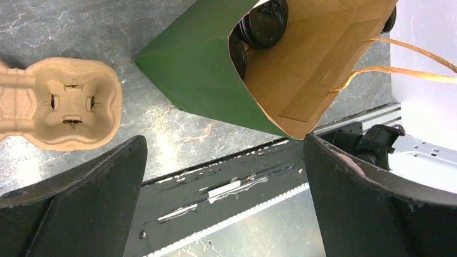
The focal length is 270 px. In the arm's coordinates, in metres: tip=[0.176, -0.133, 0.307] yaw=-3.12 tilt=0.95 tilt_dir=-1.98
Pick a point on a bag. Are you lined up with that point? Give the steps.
Bag: at (342, 4)
Spot straight below the gripper: (123, 111)
Error right in the picture ≈ 0.230 m
Error up in the picture ≈ 0.140 m
Picture right, in the arm's axes = (cos(yaw), sin(yaw)) = (cos(-3.12), sin(-3.12)) = (-1.000, -0.022)
Picture up, in the arm's axes = (-sin(yaw), cos(yaw)) = (0.022, -1.000)
Move = error right * picture right + error up * picture up = 0.230 * (-1.000, -0.022) + 0.140 * (0.022, -1.000) = (-0.227, -0.145) m
New position = tip + move = (0.176, -0.133) + (-0.227, -0.145) = (-0.051, -0.278) m
Length of the move = sqrt((-0.227)^2 + (-0.145)^2) = 0.269 m
Lined up (within 0.02 m)? 0.269 >= 0.02, so no
